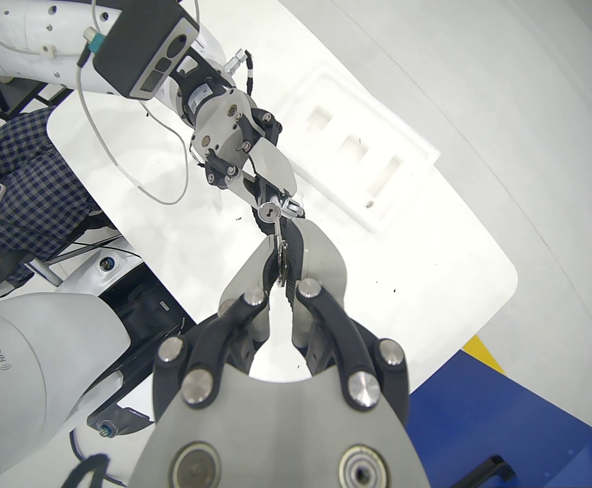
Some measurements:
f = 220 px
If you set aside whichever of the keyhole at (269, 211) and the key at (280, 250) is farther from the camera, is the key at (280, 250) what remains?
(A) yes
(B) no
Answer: (A)
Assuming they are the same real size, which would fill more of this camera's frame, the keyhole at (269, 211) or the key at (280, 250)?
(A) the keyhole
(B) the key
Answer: (B)
